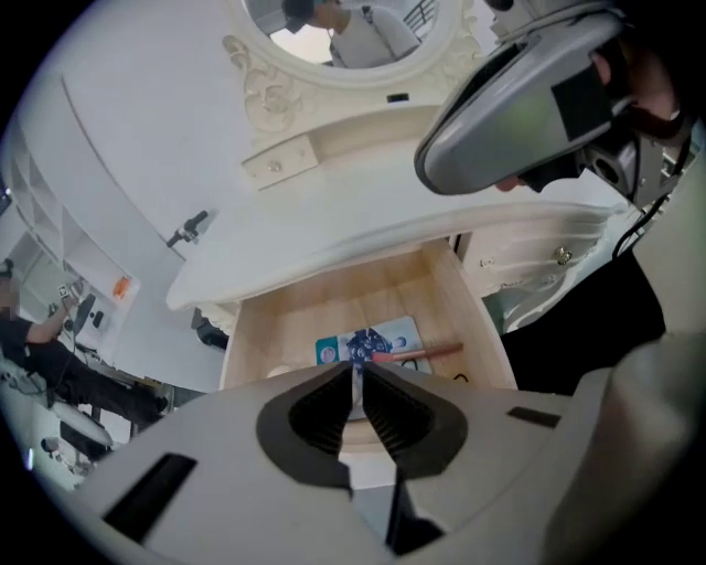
Prompt: Taking the blue packet located at 370,340 as the closer one, how much farther is the open drawer located at 331,304?
Response: 5.3 cm

Prompt: The counter located at 364,210 is how far from the camera?
Response: 17.9 cm

Prompt: Calculate the distance from the open drawer located at 331,304 to the counter located at 364,210.
Response: 16.5 cm

Prompt: Figure out the depth difference between pixel 239,158 and the closer pink pencil located at 425,352
Response: 18.1 cm

Prompt: Is pixel 402,200 less than 7.8 cm away from where the picture was taken?
Response: nope

